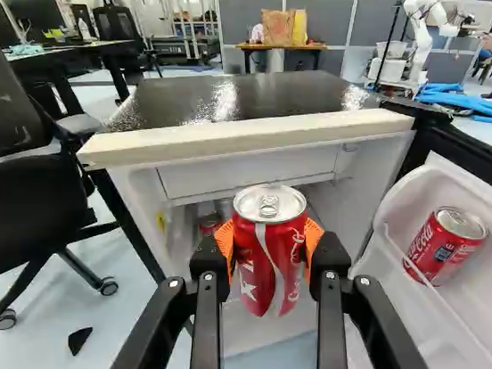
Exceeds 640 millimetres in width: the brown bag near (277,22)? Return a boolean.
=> false
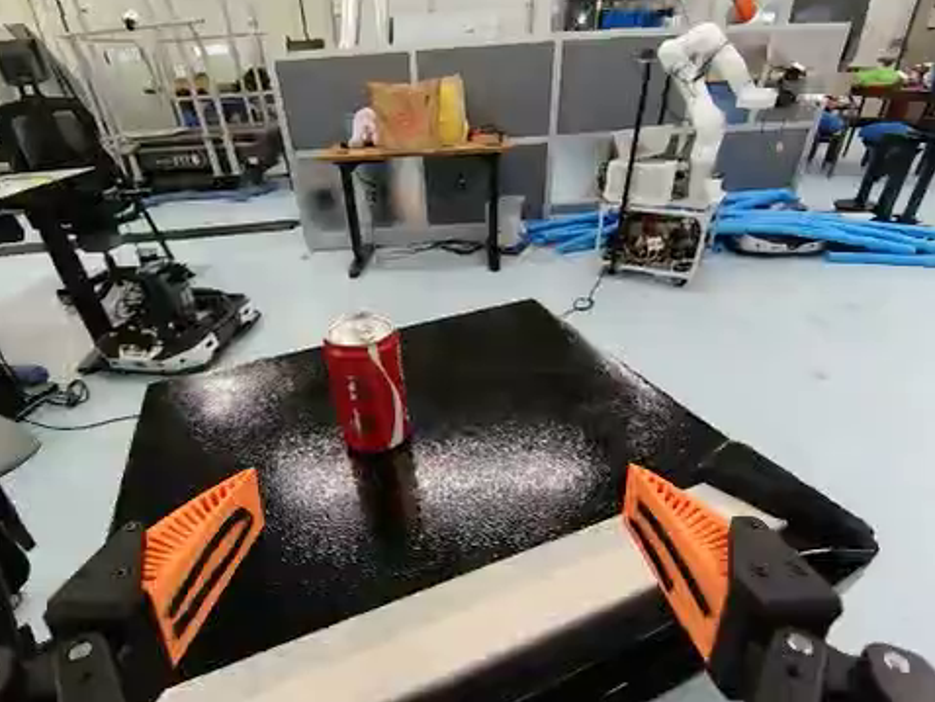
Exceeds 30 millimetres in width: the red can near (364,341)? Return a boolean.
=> true
